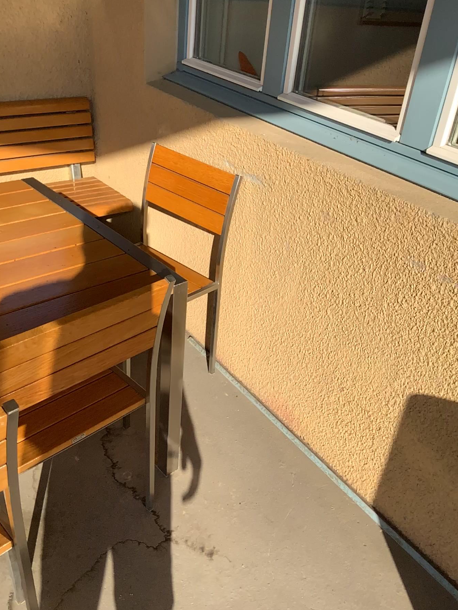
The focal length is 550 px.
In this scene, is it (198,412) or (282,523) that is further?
(198,412)

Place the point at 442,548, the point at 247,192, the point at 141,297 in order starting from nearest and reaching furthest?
1. the point at 141,297
2. the point at 442,548
3. the point at 247,192

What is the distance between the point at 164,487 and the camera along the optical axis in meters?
1.78

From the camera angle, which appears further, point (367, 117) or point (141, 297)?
point (367, 117)

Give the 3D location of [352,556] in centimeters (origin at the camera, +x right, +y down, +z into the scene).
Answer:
(37, 75, 163)

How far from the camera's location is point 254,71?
2.64m

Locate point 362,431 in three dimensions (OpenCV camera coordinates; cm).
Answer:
(43, 40, 174)

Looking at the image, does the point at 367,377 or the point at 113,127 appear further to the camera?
the point at 113,127

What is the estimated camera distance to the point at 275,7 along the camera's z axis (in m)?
1.76

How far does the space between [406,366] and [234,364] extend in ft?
2.92

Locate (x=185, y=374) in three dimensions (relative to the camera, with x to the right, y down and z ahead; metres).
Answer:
(-0.18, 0.29, 2.32)

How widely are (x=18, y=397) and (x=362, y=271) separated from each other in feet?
3.19

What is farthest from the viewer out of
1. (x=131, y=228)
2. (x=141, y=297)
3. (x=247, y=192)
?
(x=131, y=228)

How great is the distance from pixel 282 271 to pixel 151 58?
1125 mm

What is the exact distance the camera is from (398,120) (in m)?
1.52

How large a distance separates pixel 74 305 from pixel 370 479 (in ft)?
3.60

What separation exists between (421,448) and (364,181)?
0.77 m

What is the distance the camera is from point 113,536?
5.33ft

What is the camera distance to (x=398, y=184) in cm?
145

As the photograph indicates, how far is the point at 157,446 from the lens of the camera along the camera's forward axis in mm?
1758

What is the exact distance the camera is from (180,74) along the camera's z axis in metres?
2.23

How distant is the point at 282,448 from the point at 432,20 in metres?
1.42

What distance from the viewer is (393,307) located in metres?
1.51
